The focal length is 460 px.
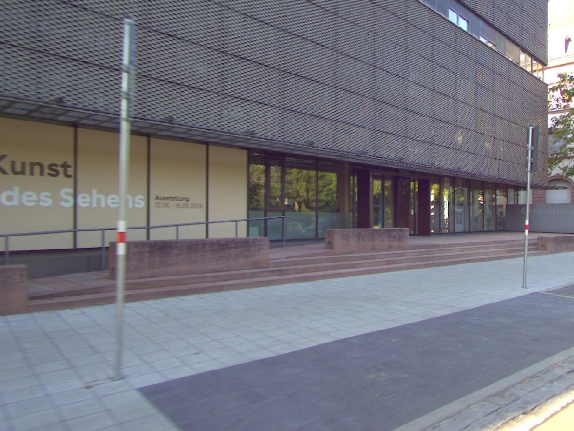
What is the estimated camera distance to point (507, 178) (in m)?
21.6

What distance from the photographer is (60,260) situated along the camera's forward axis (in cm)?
962

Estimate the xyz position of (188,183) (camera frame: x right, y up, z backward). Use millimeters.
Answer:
(-2485, 797, -12333)

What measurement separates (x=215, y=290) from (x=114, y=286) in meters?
1.67

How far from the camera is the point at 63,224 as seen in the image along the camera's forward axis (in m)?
10.5

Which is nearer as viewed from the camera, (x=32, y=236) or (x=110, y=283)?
(x=110, y=283)

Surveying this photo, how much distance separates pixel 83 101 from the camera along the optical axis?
991 cm

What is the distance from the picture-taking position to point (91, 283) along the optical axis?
8204 millimetres

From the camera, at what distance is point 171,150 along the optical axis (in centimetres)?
1203

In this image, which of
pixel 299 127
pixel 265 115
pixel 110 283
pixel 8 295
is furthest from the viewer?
pixel 299 127

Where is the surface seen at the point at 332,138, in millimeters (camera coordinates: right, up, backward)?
(1496, 2365, -14736)

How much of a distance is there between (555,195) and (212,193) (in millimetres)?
37519

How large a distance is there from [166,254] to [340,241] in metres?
4.71

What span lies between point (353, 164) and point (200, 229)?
654 cm

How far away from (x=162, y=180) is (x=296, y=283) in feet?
15.0

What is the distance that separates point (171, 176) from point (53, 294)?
4947 millimetres

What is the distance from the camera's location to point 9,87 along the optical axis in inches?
359

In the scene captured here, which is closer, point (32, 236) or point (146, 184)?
point (32, 236)

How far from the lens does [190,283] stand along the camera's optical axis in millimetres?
8743

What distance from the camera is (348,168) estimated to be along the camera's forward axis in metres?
16.8

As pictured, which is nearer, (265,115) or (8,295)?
(8,295)

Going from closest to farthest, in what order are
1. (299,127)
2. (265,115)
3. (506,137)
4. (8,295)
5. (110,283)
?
(8,295) < (110,283) < (265,115) < (299,127) < (506,137)

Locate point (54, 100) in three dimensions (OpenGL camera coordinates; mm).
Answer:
(-3950, 1897, -8472)
